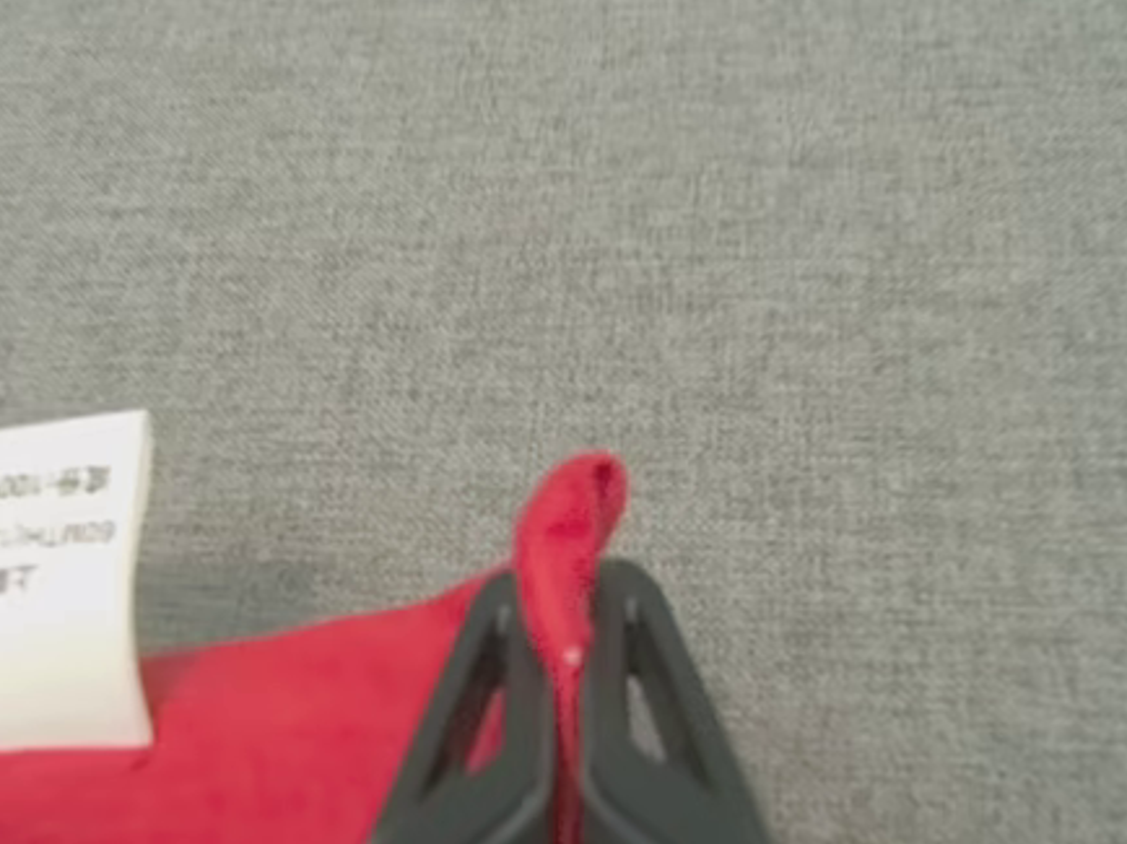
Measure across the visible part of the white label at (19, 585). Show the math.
Actual size ≈ 3.2 cm
Edge pixels: (19, 427), (19, 749)
Apparent size = 749 - 427 = 322 px
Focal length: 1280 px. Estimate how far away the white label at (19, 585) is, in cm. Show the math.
Depth = focal length · actual size / apparent size = 1280 · 3.2 / 322 = 12.7 cm
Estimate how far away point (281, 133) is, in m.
0.189
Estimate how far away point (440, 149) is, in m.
0.183
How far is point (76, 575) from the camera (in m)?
0.119
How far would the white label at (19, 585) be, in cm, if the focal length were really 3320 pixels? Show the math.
Depth = focal length · actual size / apparent size = 3320 · 3.2 / 322 = 33.0 cm
